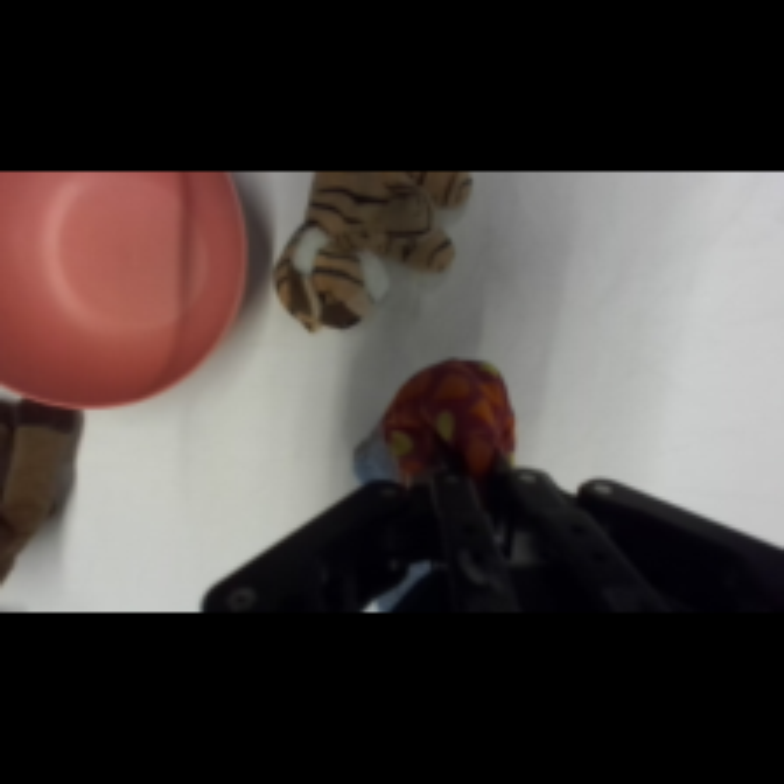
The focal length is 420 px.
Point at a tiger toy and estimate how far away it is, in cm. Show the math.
Location: (330, 274)
Endpoints: (285, 252), (453, 252)
Apparent size = 453 - 285 = 168 px
Actual size ≈ 10.2 cm
Depth = focal length * actual size / apparent size = 420 * 10.2 / 168 = 25.5 cm
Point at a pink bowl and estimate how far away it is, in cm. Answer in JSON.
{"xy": [117, 288], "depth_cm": 27.5}
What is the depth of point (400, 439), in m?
0.153
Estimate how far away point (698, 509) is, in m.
0.324
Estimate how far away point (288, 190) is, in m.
0.271
